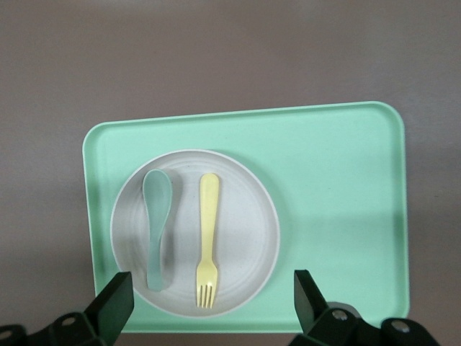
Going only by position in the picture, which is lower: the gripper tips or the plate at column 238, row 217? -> In the picture, the gripper tips appear lower than the plate at column 238, row 217.
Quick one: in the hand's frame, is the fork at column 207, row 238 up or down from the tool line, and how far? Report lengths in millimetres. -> The up/down offset of the fork at column 207, row 238 from the tool axis, in the tool frame, is 37 mm down.
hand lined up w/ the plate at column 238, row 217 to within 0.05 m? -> yes
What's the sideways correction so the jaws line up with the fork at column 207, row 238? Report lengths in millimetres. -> Roughly 17 mm to the left for the fork at column 207, row 238.
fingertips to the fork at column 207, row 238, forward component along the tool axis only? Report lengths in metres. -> The fork at column 207, row 238 is 0.165 m ahead.
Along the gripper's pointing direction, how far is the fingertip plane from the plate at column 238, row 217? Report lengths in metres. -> 0.170 m ahead.
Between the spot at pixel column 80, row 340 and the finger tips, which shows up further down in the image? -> In the image, the spot at pixel column 80, row 340 appears further down.
